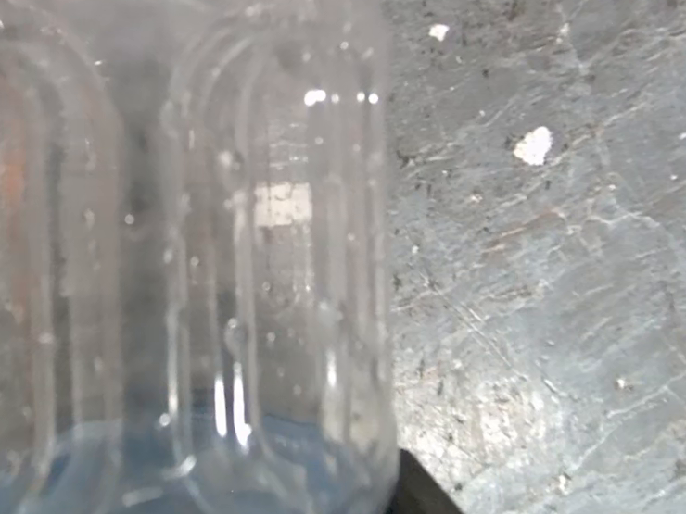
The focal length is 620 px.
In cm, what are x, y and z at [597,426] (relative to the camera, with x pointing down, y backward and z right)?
(2.8, -14.1, 4.5)

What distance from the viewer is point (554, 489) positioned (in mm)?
140

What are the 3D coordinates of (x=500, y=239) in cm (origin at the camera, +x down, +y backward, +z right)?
(-0.4, -13.1, 2.8)

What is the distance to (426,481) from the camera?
8.7 cm

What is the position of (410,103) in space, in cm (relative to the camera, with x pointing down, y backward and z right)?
(-2.8, -12.3, 1.2)

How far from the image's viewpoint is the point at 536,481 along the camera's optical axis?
5.47 inches

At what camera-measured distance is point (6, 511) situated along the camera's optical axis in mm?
74

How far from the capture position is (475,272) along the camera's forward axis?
0.428 feet

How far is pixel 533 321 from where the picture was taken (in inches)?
5.32

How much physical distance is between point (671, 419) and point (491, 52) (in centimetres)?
7.4

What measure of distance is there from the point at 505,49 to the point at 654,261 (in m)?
0.048

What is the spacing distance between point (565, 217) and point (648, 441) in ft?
0.141

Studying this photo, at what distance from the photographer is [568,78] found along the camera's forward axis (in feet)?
0.431

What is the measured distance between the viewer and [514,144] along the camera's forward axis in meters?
0.130

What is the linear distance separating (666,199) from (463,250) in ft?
0.134

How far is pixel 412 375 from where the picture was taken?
0.424ft
